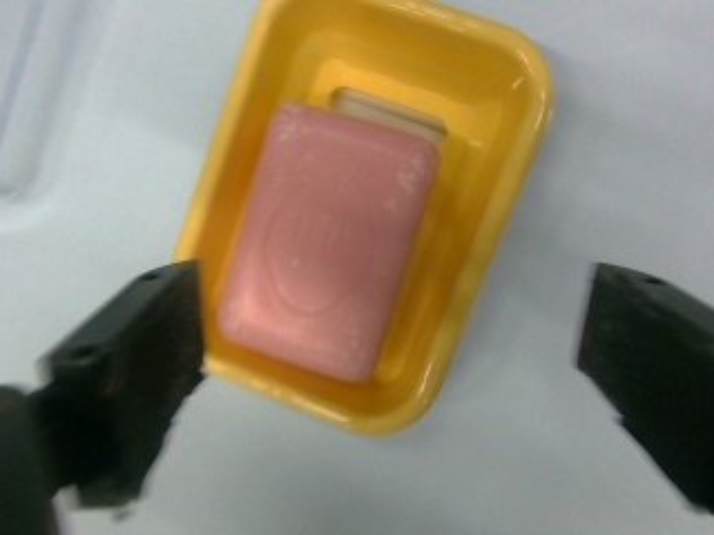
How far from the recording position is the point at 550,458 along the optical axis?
7.12 inches

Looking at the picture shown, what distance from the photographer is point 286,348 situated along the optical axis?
147 millimetres

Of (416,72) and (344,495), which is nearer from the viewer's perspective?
(416,72)

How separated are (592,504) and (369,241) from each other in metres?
0.133

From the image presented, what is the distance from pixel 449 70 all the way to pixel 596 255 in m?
0.083

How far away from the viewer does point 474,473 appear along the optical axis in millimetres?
184

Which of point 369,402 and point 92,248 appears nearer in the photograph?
point 369,402

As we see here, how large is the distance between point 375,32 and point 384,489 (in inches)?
6.47

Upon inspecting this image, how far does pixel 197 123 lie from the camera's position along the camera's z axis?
0.187m

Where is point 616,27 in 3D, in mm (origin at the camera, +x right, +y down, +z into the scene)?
(90, -83, 169)

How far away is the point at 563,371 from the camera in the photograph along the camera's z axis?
7.03 inches

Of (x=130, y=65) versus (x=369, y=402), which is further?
(x=130, y=65)

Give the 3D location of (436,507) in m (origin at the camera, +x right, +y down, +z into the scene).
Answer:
(0.030, 0.092, 0.186)

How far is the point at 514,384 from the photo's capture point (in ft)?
0.592

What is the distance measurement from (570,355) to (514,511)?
6.3 cm

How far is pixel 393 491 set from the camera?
18.8 centimetres

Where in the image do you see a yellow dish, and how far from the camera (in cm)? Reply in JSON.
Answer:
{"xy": [496, 143], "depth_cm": 15.3}

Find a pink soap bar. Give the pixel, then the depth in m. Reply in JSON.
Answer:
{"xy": [329, 257], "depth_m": 0.142}

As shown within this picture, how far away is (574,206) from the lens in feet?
0.573
